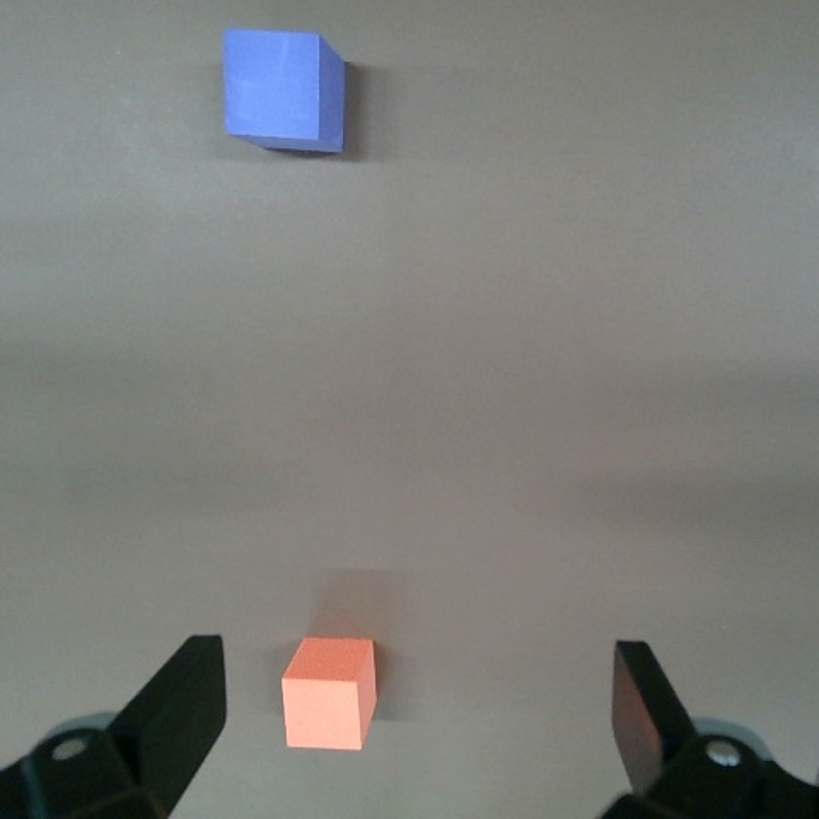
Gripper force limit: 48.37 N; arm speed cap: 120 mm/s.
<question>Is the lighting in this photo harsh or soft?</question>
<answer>Soft, with faint shadows</answer>
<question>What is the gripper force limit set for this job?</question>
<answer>48.37 N</answer>
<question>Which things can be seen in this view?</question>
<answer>A blue block, an orange block, two black gripper fingers and a grey surface.</answer>
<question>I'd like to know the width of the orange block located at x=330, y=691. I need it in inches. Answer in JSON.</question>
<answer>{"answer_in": 3.0}</answer>
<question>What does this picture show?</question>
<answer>A robot gripper's two dark fingers reach over a plain grey surface on which a blue block and an orange block are sitting.</answer>
